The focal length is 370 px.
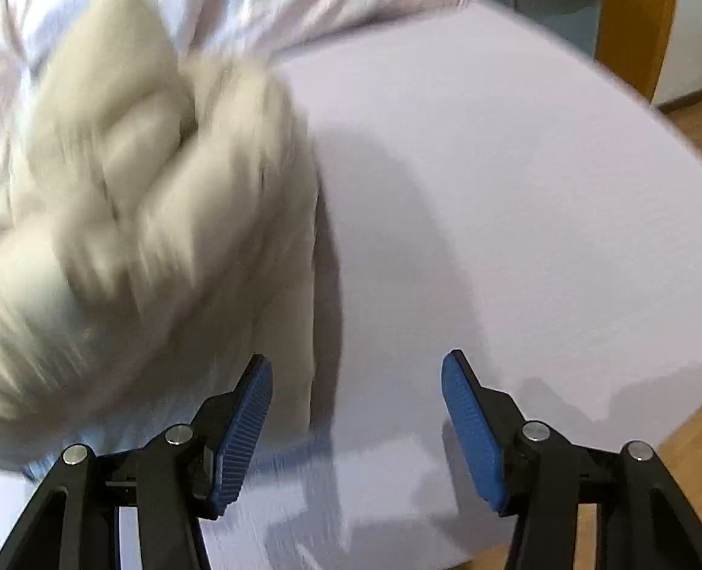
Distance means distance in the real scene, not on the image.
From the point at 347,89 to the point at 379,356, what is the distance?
247mm

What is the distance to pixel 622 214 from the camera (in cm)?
18.0

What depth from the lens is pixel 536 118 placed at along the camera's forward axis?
235 mm

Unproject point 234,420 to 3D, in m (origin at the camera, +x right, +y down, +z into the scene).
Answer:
(-0.028, 0.033, 0.083)

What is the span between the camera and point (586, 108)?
230 millimetres

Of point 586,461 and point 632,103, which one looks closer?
point 586,461

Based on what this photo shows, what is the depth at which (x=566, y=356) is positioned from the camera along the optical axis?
15.5cm

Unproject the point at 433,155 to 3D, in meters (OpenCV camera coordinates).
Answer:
(0.056, -0.088, 0.239)

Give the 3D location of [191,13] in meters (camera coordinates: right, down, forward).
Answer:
(-0.182, -0.303, 0.311)

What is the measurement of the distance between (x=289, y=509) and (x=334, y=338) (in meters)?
0.09

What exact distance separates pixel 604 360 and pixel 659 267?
0.231 feet

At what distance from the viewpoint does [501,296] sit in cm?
18.0

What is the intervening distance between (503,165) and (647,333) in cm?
13.8

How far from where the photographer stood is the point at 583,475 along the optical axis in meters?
0.07

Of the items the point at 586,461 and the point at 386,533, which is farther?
the point at 386,533

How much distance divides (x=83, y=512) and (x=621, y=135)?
1.098ft

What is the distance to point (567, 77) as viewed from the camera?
0.25 m

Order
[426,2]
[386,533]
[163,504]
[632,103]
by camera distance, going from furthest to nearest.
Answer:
[426,2] → [632,103] → [386,533] → [163,504]

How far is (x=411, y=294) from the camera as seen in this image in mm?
193

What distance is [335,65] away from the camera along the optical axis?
0.34m

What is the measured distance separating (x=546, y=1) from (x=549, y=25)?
0.10 metres

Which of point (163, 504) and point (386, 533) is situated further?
point (386, 533)

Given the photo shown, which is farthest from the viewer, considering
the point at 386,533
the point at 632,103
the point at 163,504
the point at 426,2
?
the point at 426,2
